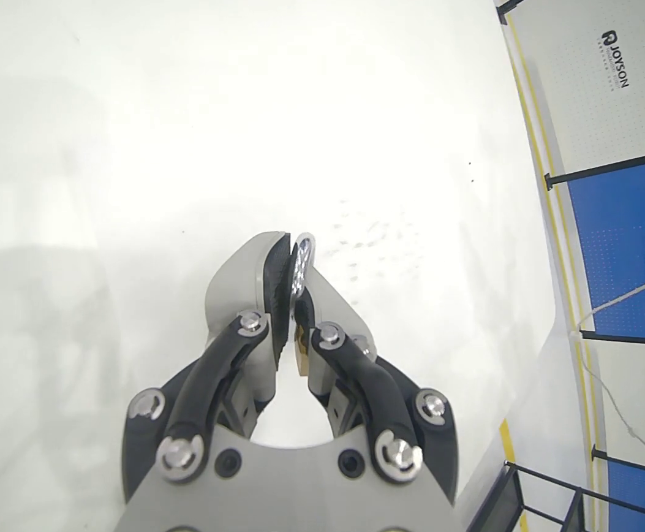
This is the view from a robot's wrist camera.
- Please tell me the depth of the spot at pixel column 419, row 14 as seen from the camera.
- I'd estimate 28.3 centimetres.
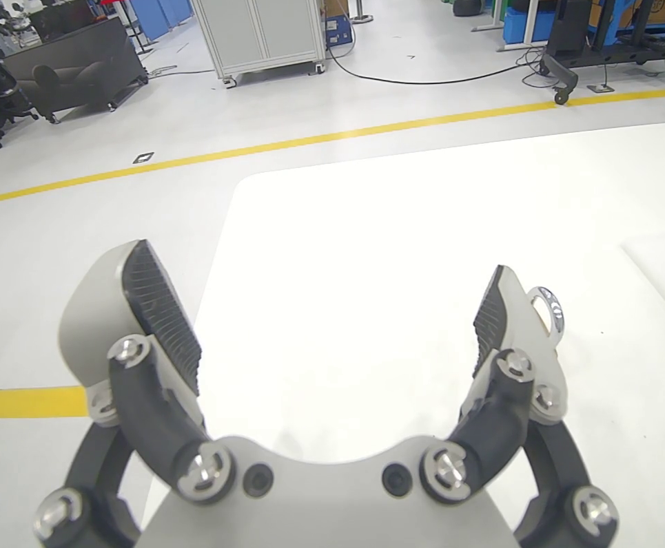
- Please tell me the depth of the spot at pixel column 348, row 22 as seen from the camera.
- I'd estimate 310.8 centimetres.
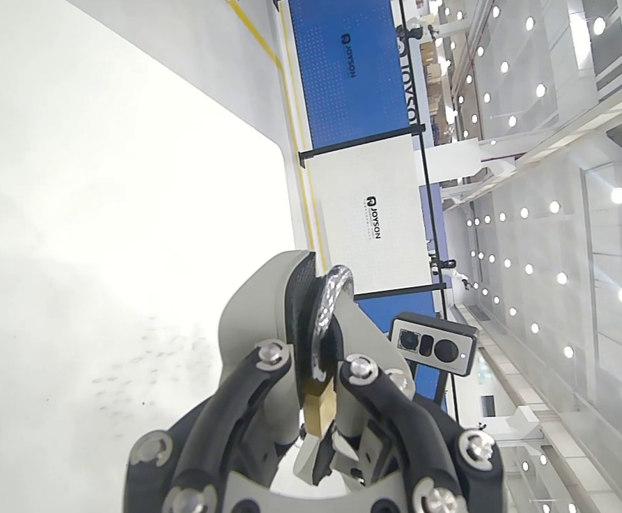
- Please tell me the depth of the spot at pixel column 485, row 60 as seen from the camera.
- I'd estimate 644.0 centimetres.
